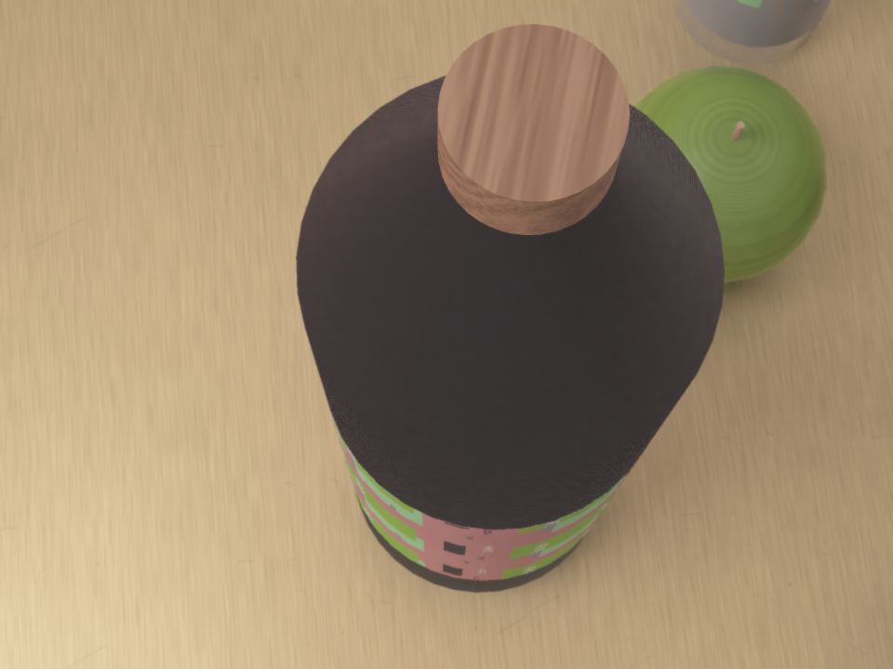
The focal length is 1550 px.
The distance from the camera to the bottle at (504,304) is 272 millimetres.
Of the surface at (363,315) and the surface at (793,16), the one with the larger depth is the surface at (793,16).
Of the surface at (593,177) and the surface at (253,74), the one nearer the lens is the surface at (593,177).
